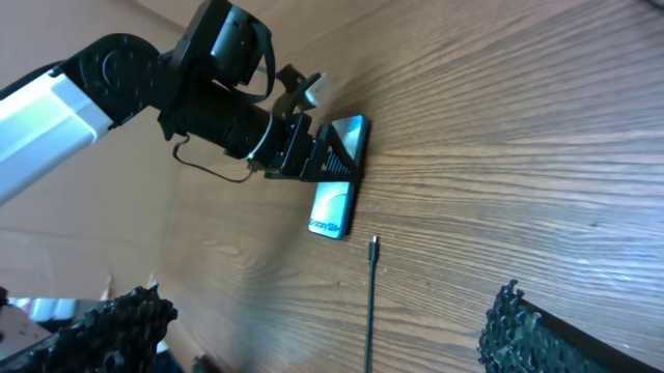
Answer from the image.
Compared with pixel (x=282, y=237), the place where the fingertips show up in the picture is lower.
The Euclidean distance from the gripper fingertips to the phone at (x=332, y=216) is 31.3 centimetres.
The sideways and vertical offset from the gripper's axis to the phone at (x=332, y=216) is 0.2 centimetres to the right and 13.2 centimetres down.
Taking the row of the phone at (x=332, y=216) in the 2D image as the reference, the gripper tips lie below it.
